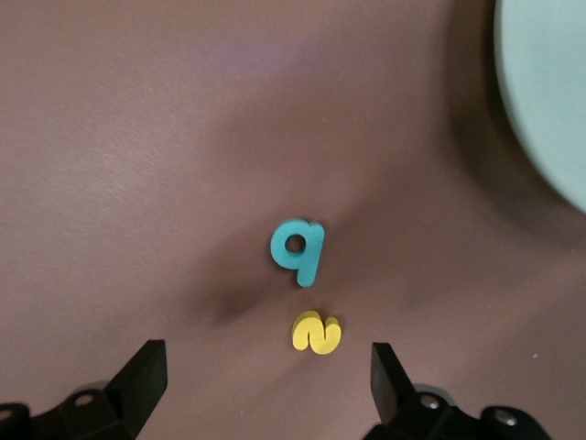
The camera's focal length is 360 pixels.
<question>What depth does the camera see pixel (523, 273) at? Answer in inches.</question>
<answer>about 7 in</answer>
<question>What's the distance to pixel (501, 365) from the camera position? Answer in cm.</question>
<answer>about 20 cm</answer>
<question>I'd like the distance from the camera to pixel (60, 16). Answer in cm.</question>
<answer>about 15 cm</answer>
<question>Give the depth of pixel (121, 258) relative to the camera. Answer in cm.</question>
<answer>about 18 cm</answer>
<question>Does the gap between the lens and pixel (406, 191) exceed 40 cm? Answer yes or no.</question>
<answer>no</answer>
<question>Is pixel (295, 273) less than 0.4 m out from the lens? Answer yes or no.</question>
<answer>yes</answer>
